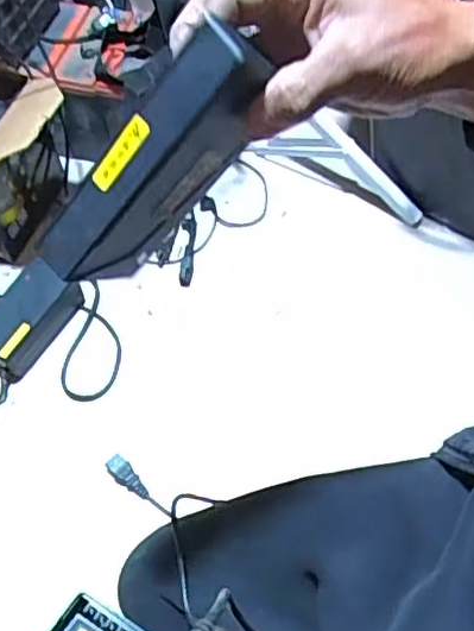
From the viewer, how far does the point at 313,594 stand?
49.6cm

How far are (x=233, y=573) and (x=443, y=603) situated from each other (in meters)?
0.191

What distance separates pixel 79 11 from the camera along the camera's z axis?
106.9 centimetres

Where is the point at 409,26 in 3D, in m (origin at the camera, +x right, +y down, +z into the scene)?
(0.079, -0.132, 0.329)

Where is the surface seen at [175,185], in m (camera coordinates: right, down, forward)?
(-0.033, -0.068, 0.369)

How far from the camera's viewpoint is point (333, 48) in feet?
1.065

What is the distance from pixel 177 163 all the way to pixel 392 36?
0.116m

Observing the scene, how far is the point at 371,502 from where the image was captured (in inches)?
19.56

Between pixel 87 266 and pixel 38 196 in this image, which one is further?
pixel 38 196

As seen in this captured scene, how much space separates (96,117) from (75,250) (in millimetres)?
770

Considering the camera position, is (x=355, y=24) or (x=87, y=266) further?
(x=87, y=266)

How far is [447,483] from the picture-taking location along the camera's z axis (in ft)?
1.527

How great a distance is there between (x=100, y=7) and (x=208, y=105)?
2.744ft

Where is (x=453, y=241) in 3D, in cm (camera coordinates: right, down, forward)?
(33.2, -11.2, 108.2)

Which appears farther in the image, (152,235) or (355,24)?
(152,235)

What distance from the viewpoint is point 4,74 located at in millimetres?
947

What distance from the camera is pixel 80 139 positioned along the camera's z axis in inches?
44.20

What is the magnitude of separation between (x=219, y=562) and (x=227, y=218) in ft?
2.122

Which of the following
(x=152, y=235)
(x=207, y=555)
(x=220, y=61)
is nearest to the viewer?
(x=220, y=61)

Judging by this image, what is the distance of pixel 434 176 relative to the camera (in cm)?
95.0

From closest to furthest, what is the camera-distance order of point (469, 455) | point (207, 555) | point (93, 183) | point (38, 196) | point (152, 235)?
point (93, 183) < point (152, 235) < point (469, 455) < point (207, 555) < point (38, 196)

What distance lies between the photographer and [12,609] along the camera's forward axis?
0.853 m

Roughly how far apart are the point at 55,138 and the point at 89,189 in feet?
2.698
